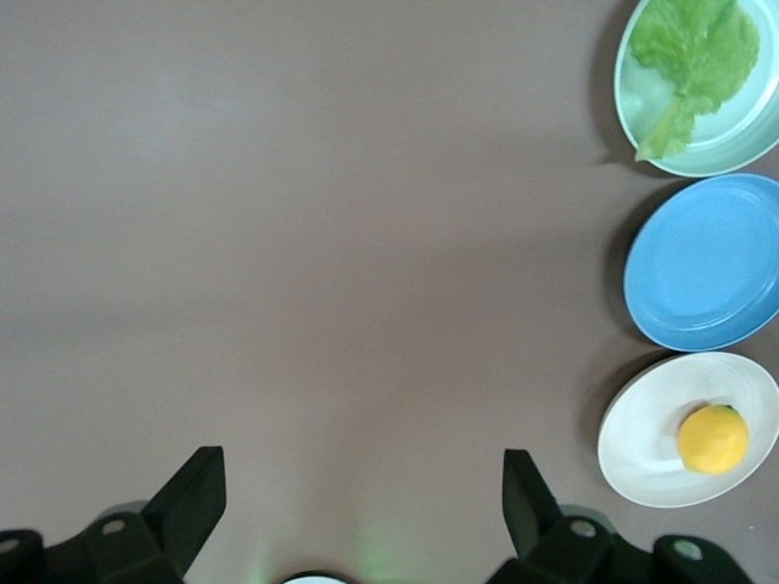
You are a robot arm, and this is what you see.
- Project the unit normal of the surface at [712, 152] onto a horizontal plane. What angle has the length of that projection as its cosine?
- 68°
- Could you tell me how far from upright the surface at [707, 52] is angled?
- 89°
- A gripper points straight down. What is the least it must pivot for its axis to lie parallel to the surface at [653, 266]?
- 81°
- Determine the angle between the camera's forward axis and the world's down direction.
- 20°
